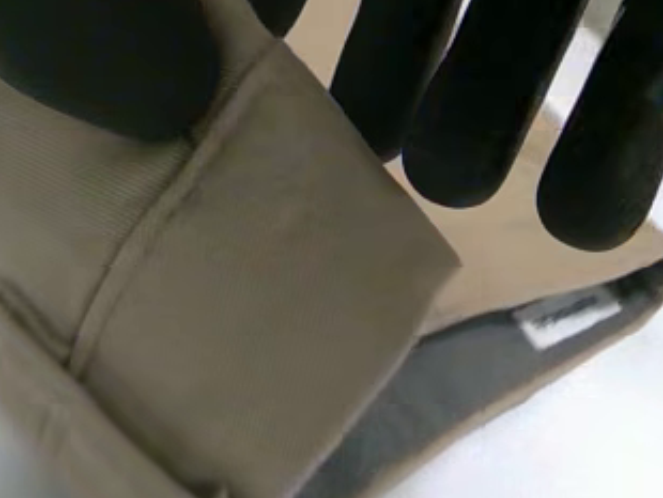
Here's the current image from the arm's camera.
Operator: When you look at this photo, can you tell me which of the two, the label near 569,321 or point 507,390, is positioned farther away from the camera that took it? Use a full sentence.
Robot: Of the pair the label near 569,321 and point 507,390, the one farther out is the label near 569,321.
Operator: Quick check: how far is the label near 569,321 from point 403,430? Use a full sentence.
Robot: The vector from the label near 569,321 to point 403,430 has a length of 11.6cm.
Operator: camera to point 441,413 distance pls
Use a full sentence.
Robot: In this image, the depth of point 441,413 is roughly 24.3cm.
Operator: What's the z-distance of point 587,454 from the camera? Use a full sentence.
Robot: Point 587,454 has a depth from the camera of 27.4cm.
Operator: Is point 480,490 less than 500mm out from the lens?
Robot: Yep
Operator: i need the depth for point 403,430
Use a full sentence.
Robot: Along the camera's viewing axis, point 403,430 is 23.1cm out.
